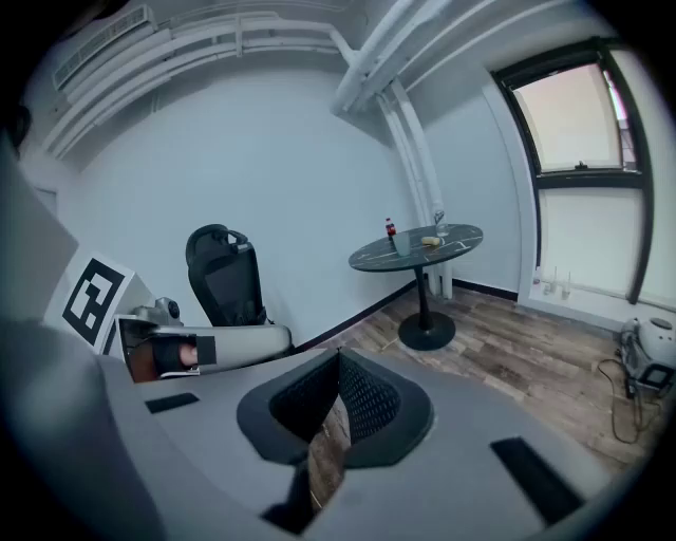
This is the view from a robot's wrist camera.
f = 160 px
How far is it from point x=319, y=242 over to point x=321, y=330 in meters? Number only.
0.80
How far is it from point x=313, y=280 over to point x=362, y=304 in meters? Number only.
0.57
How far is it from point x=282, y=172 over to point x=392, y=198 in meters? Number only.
1.05
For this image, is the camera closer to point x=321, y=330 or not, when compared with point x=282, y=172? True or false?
False.
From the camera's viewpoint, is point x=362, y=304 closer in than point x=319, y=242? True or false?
False.
